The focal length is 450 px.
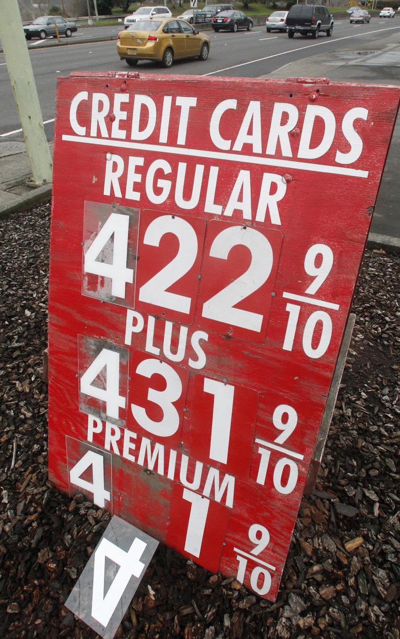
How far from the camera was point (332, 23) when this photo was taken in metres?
31.1

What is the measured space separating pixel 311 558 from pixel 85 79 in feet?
7.50

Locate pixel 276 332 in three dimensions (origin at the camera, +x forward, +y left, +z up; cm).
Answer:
(156, -26, -5)

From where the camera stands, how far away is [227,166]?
4.92 feet

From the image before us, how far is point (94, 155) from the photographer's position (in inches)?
69.2

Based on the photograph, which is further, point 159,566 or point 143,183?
point 159,566

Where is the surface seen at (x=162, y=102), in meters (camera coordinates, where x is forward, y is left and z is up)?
(1.58, 0.13, 0.76)

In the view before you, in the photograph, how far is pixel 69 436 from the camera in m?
2.18

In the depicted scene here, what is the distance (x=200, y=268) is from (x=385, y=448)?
171 cm

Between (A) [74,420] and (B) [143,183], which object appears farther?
(A) [74,420]

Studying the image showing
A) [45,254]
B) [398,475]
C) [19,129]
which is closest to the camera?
[398,475]

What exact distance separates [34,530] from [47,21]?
112 feet

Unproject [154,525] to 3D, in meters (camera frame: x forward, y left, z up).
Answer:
(2.08, 0.21, -0.95)

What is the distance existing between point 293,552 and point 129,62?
18202 mm

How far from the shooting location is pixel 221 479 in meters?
1.82

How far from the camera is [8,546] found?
2.16 meters

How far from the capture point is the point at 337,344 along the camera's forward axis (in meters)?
1.47

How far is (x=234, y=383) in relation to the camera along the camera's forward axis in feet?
5.54

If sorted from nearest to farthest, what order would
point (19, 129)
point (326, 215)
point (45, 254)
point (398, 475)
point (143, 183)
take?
point (326, 215), point (143, 183), point (398, 475), point (45, 254), point (19, 129)

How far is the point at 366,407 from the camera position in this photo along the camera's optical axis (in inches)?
113

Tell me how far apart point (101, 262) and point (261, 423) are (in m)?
0.90

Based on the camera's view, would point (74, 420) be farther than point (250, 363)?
Yes

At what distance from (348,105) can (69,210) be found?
114 cm
